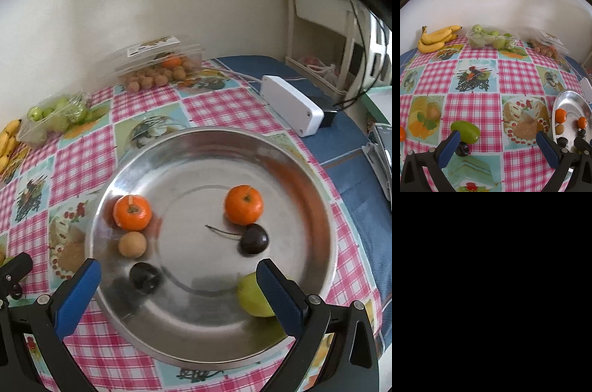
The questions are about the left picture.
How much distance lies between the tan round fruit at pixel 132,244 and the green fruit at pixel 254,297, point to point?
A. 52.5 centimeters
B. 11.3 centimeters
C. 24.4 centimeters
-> B
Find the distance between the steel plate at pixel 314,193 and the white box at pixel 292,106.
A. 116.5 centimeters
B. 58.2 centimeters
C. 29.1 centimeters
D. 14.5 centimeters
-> D
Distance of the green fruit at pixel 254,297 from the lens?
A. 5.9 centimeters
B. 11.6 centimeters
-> B
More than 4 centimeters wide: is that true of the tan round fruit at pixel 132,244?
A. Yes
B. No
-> B
